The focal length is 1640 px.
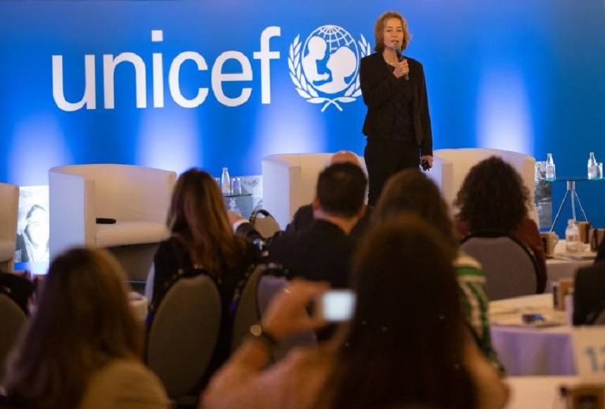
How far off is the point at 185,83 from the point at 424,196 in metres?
10.3

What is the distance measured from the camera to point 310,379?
9.66ft

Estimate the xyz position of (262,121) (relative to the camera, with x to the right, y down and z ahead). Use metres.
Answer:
(-0.38, -0.78, 15.41)

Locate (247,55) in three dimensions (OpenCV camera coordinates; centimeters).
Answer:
(-51, -139, 1533)

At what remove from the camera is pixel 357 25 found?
1549 cm

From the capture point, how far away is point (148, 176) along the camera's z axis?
1359 cm

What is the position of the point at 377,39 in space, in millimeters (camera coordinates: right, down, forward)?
(535, -1181, 11704)

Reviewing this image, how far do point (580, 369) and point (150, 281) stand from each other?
160 inches

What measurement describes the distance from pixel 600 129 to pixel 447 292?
13.4 m

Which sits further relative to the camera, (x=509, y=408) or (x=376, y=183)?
(x=376, y=183)

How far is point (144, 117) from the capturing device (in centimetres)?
1516

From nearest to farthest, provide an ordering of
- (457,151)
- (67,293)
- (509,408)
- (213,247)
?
(67,293) → (509,408) → (213,247) → (457,151)

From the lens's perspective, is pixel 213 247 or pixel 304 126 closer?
pixel 213 247

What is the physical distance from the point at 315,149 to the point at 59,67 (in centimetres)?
252

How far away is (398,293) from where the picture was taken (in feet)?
8.75

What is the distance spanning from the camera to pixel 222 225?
653 cm

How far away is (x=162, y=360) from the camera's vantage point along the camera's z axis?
6184mm

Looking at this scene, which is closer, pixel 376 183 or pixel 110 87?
pixel 376 183

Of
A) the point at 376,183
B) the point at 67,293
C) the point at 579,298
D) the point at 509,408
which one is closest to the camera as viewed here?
the point at 67,293

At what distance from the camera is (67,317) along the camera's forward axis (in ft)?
10.4

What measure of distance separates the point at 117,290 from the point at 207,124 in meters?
12.1

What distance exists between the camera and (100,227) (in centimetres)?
1268

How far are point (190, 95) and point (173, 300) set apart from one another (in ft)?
30.7
